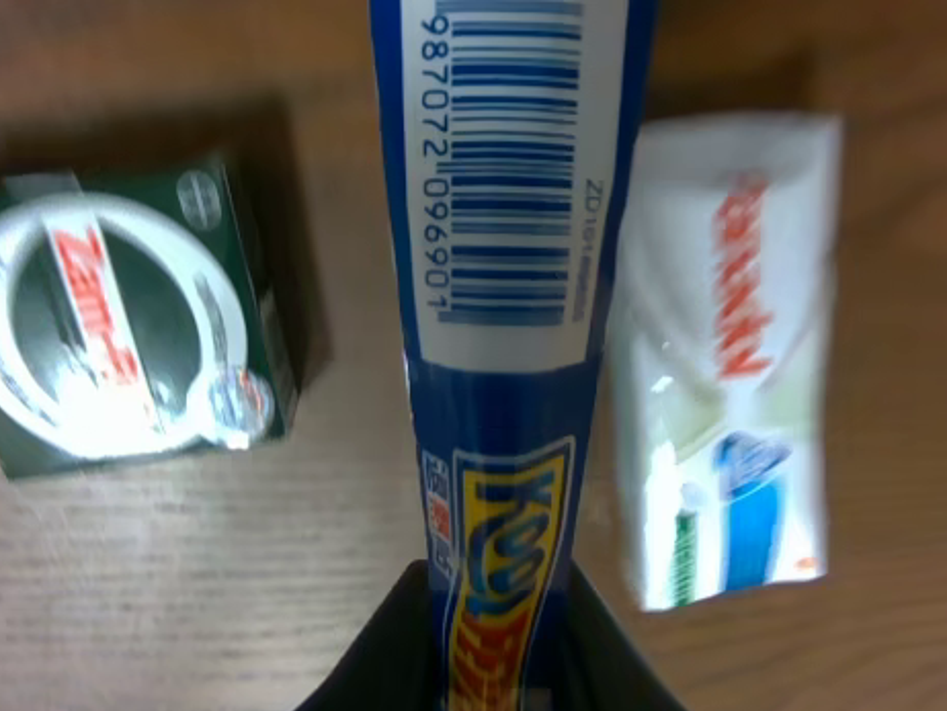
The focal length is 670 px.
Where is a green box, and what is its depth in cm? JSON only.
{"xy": [95, 285], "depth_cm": 13.5}
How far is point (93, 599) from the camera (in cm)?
18.7
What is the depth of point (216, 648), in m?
0.198
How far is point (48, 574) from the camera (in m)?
0.183
